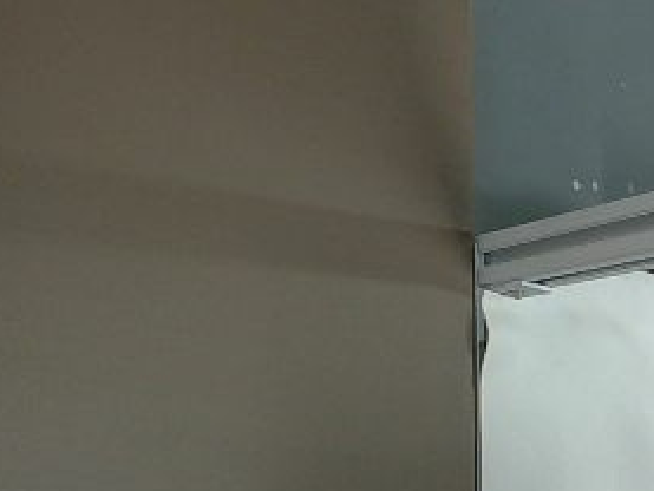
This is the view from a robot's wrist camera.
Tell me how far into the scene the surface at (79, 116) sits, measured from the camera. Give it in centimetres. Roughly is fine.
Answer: Somewhere near 47 centimetres.
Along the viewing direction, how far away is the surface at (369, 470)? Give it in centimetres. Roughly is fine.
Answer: Roughly 54 centimetres.
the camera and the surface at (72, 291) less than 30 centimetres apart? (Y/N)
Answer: N
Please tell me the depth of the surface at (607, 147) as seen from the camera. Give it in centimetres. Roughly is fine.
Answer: That's 206 centimetres.
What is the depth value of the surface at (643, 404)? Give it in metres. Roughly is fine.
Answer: 0.74 metres.
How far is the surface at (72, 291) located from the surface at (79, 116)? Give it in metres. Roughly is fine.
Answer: roughly 0.08 metres
